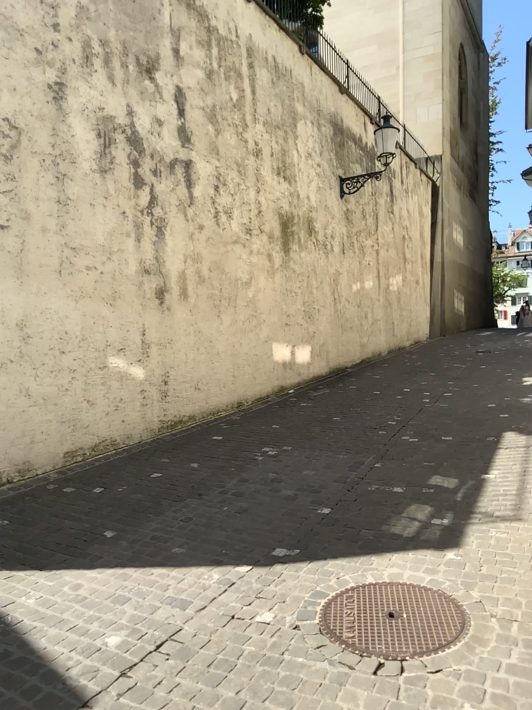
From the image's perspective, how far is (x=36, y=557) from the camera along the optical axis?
12.0ft

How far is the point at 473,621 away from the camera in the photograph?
285cm

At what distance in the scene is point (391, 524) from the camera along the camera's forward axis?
4.11 meters

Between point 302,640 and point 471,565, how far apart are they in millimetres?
1259

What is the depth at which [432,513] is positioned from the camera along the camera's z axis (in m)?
4.22

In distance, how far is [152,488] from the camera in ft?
16.1

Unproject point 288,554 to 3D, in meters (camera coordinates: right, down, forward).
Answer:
(0.13, 1.29, 3.77)

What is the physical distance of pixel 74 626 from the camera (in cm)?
291

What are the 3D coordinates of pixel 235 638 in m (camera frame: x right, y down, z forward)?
(-0.15, 1.36, 2.81)

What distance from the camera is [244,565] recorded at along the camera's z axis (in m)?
3.65

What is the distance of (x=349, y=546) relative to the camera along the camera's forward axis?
3840mm

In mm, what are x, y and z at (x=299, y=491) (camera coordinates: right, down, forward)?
(263, 1127, 4828)

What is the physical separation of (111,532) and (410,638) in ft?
7.26

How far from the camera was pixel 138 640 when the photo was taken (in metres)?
2.81
